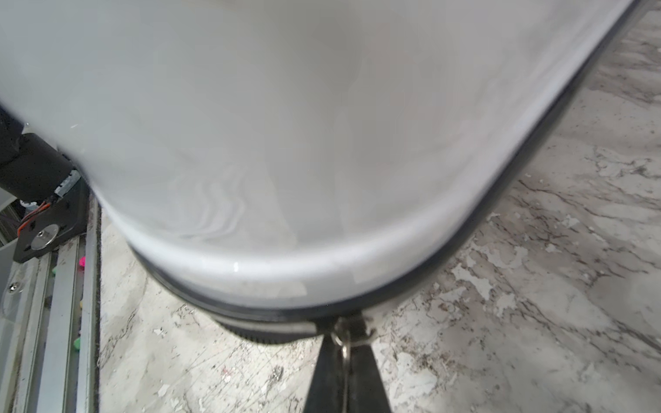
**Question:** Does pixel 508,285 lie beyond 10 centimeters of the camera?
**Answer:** Yes.

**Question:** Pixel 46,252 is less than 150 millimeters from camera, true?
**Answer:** No.

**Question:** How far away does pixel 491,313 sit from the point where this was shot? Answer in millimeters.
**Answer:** Roughly 186 millimeters.

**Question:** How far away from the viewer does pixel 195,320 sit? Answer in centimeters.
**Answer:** Roughly 23.9 centimeters.

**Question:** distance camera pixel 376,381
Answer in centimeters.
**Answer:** Roughly 7.6 centimeters.

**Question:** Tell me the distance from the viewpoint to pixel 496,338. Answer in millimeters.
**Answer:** Roughly 179 millimeters.

